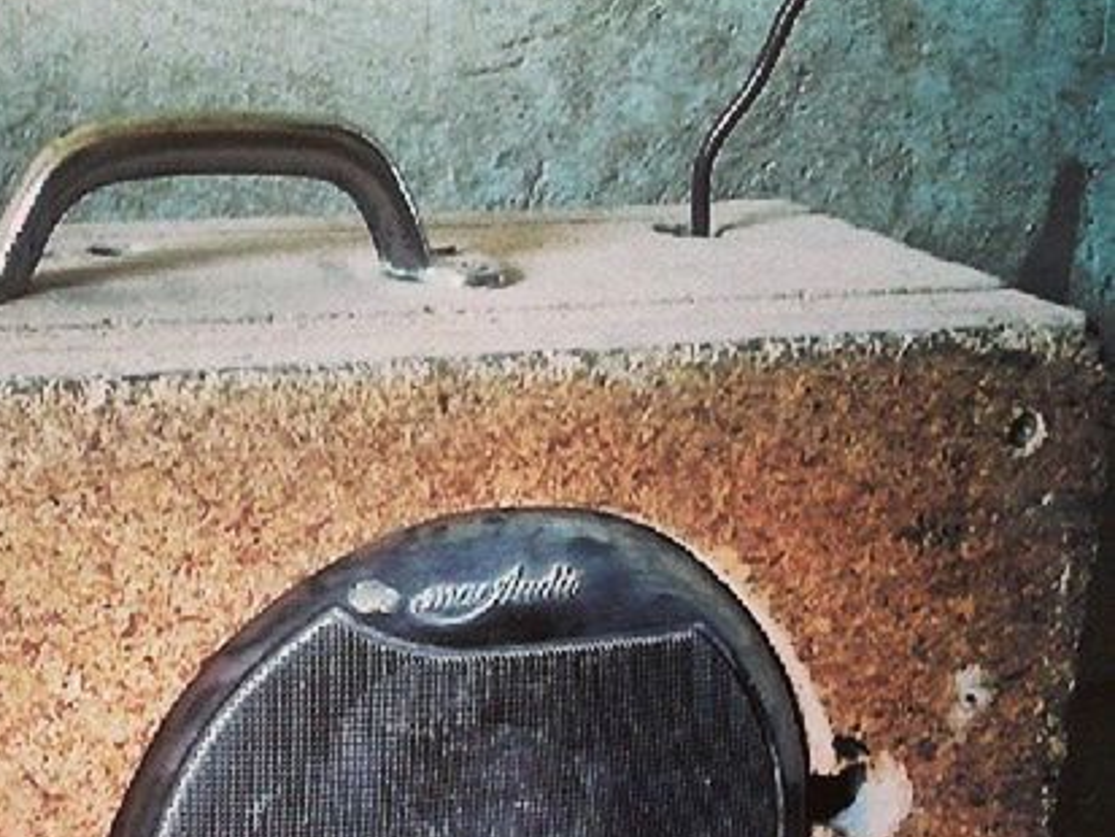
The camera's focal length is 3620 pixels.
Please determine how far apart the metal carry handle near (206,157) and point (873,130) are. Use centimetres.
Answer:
Around 30.1 centimetres
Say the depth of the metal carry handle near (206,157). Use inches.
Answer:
Around 32.7 inches
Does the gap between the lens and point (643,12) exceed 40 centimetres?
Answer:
Yes
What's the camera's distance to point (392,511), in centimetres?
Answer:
Around 81.4 centimetres
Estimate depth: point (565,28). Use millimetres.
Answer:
Around 1007 millimetres
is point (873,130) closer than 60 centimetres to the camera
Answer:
No
